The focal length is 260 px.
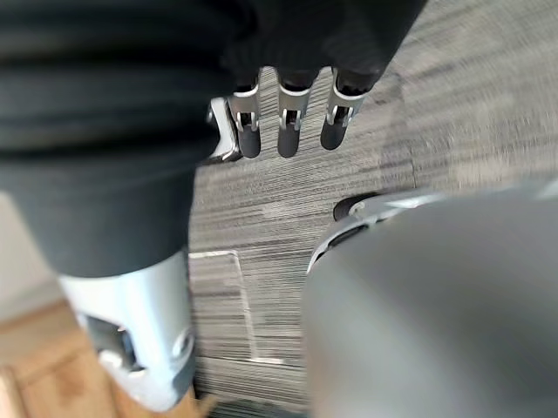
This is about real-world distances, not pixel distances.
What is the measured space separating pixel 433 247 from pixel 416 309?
0.036 meters

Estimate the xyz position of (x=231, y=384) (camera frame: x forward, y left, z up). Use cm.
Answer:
(76.5, 11.8, -48.1)

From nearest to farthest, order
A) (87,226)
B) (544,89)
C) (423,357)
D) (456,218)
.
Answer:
(87,226) → (423,357) → (456,218) → (544,89)

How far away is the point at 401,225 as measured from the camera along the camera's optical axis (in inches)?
5.88

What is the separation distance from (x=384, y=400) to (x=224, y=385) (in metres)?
0.823

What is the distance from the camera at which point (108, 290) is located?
0.219ft

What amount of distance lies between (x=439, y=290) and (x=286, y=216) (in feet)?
1.759

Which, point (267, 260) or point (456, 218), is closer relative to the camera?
point (456, 218)

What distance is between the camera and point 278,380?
0.705m

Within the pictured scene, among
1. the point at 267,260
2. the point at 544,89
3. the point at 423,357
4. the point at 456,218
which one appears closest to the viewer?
the point at 423,357

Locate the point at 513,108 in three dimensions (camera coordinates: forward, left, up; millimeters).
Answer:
(459, -428, 196)

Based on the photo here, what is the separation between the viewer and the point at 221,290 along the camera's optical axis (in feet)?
2.464

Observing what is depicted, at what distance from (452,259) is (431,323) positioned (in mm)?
35

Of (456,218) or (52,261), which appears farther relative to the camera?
(456,218)

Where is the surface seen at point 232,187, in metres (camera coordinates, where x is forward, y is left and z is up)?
(0.697, 0.105, 0.084)

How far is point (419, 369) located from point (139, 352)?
95mm

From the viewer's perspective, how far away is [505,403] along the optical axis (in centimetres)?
7.7

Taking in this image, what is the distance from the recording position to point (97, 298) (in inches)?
2.68

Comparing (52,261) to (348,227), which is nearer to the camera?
(52,261)

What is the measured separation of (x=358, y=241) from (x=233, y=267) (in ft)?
1.988

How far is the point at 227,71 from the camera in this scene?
2.18 inches

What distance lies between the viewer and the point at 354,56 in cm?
6.9

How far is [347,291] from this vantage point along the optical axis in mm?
132
